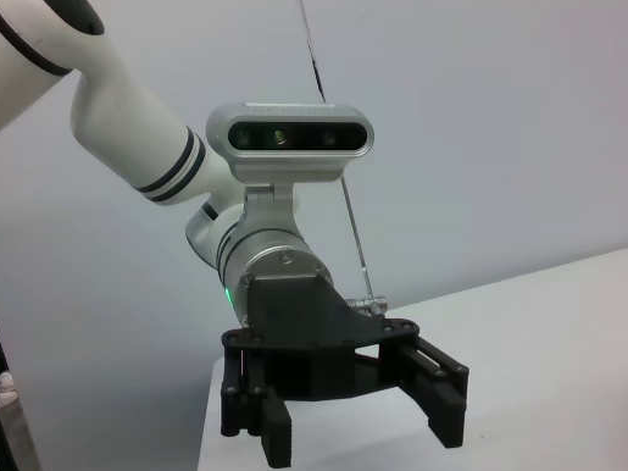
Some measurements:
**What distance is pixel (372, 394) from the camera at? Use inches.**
23.5 inches

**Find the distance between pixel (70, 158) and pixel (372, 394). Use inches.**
16.6 inches

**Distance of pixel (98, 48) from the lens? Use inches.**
18.1 inches

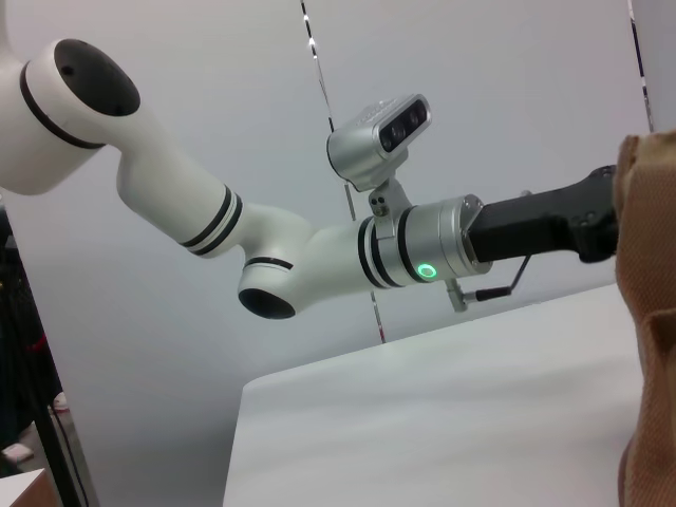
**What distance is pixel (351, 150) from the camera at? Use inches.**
18.9 inches

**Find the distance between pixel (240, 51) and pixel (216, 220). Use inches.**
13.1 inches

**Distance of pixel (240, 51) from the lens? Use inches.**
30.7 inches

